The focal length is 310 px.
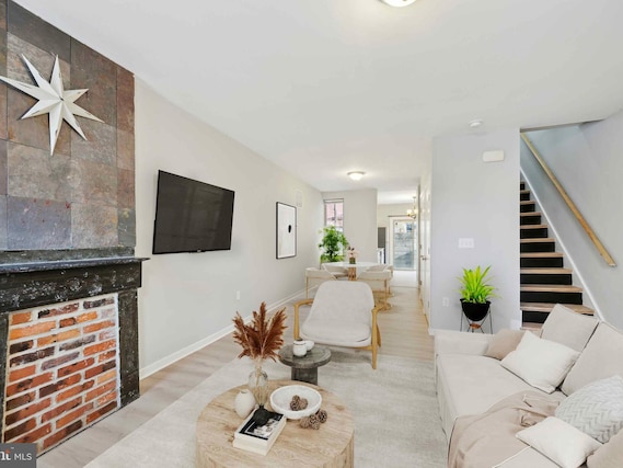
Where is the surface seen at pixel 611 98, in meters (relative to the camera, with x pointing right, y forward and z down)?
(2.87, 2.94, -1.30)

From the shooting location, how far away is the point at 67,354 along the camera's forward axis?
199 cm

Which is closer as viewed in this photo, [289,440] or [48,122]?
[289,440]

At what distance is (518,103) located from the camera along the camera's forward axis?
3.06 meters

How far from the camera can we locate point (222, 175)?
392 cm

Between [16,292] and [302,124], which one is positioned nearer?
[16,292]

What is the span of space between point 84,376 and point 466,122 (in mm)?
4262

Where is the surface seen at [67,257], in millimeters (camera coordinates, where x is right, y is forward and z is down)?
(-1630, 2045, 153)

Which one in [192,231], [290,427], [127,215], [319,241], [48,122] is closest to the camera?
[290,427]

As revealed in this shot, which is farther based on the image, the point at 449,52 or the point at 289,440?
the point at 449,52

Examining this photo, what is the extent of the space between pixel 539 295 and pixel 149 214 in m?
4.73

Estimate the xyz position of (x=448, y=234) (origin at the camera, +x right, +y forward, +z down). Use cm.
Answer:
(178, 399, 0)

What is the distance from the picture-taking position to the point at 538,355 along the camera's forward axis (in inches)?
75.0

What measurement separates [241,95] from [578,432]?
3183mm

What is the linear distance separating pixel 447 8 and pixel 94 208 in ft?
8.85

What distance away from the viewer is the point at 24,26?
187cm

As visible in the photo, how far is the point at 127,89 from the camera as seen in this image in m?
2.54

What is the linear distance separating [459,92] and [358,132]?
4.22 ft

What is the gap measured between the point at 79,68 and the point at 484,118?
3.80 metres

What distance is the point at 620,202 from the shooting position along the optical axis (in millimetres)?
3216

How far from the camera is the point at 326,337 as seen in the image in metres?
2.95

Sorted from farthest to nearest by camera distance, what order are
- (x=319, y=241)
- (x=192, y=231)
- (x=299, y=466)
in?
1. (x=319, y=241)
2. (x=192, y=231)
3. (x=299, y=466)

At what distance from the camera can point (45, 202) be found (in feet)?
6.43
